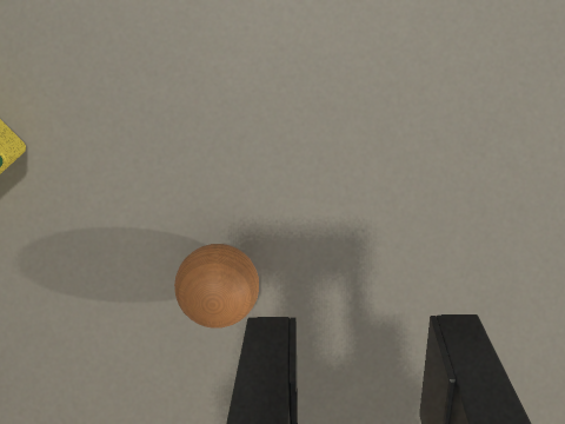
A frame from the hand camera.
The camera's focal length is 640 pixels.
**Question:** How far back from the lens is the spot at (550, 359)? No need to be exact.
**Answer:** Somewhere near 37 centimeters.

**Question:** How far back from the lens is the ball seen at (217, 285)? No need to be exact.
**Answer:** Somewhere near 31 centimeters.

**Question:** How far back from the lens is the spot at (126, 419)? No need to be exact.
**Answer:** Somewhere near 38 centimeters.

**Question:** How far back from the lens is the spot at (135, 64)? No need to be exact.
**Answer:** Somewhere near 31 centimeters.

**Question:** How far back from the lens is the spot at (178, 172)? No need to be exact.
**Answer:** Somewhere near 33 centimeters.

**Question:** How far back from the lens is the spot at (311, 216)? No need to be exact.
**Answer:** Somewhere near 34 centimeters.

